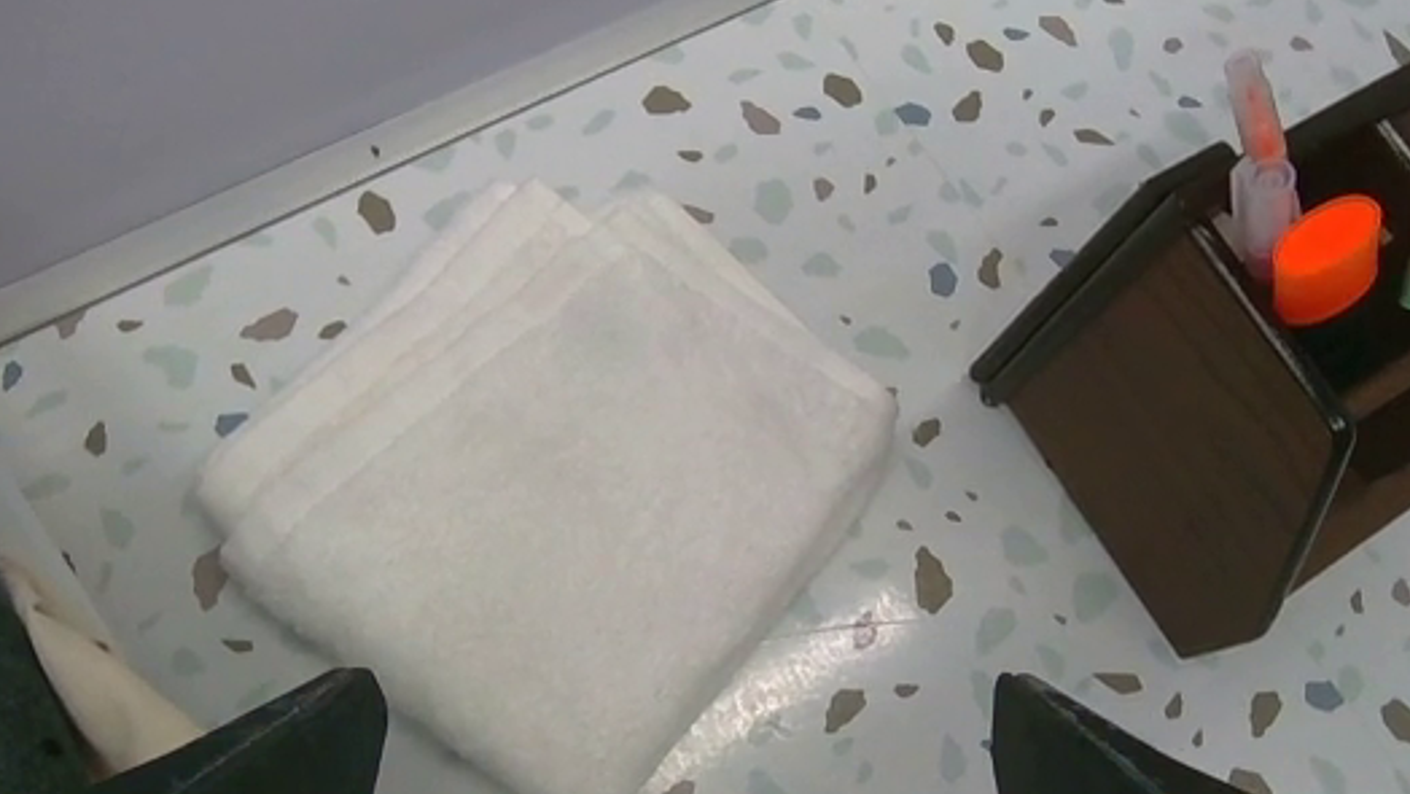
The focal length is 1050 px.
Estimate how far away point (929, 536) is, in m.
0.397
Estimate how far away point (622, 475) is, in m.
0.356
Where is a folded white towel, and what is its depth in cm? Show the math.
Pixel: (563, 512)
Edges: (364, 320), (759, 640)
Span in pixels = sqrt((759 - 364)^2 + (640 - 320)^2) = 508 px
Actual span: about 17.9 cm
Depth = focal length * actual span / span in pixels = 1050 * 17.9 / 508 = 37.0 cm
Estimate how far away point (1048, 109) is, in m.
0.465
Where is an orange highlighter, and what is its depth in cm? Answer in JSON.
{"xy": [1327, 259], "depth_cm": 25.8}
